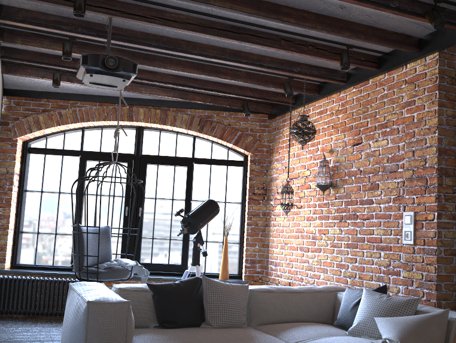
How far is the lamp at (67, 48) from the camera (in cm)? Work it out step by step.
Edges: (69, 38), (68, 61)
Real size ≈ 20.5 cm
Size in the image = √((69 − 68)² + (61 − 38)²) = 23 px
Focal length ≈ 530 px
Depth = focal length × real size / size in the image = 530 × 20.5 / 23 = 472.4 cm
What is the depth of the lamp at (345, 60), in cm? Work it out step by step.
Edges: (343, 49), (345, 70)
Real size ≈ 18.1 cm
Size in the image = √((345 − 343)² + (70 − 49)²) = 21 px
Depth = focal length × real size / size in the image = 530 × 18.1 / 21 = 456.8 cm
